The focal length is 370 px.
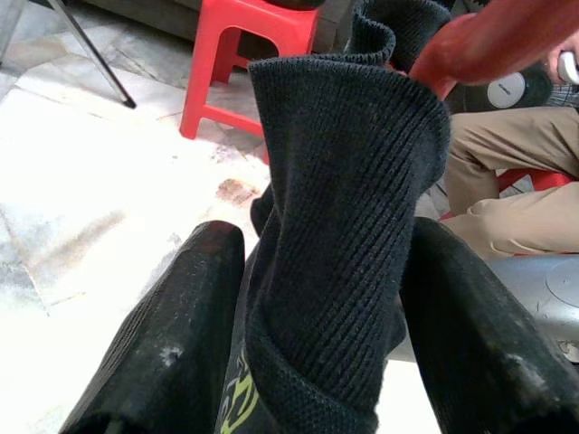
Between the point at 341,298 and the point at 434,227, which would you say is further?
the point at 434,227

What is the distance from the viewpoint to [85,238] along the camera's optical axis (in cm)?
88.0

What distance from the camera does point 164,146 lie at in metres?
1.111

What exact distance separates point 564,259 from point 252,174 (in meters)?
0.950

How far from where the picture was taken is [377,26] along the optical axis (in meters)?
0.085

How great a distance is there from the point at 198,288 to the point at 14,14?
4.869 ft

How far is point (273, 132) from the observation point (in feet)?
0.277

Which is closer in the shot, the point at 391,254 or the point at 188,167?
the point at 391,254

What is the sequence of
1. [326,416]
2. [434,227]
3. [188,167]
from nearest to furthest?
[326,416]
[434,227]
[188,167]

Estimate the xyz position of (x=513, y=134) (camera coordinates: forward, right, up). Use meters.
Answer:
(0.849, 0.513, 0.192)

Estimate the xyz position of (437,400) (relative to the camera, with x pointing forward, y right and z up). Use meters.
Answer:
(0.070, 0.028, -0.035)

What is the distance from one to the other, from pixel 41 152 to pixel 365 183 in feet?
3.834

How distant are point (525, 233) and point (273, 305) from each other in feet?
2.583

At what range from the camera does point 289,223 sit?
74 mm

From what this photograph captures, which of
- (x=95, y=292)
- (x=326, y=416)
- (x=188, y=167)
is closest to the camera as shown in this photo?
(x=326, y=416)

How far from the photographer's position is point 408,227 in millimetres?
67

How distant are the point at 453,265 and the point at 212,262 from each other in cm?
4.9

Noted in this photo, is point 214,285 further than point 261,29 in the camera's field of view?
No

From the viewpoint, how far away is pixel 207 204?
3.390ft

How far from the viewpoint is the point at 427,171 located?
70 millimetres

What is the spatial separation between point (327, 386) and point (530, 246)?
0.796 m

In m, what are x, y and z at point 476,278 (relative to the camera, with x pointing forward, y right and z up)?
(0.068, 0.034, -0.012)

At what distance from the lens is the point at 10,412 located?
0.662m
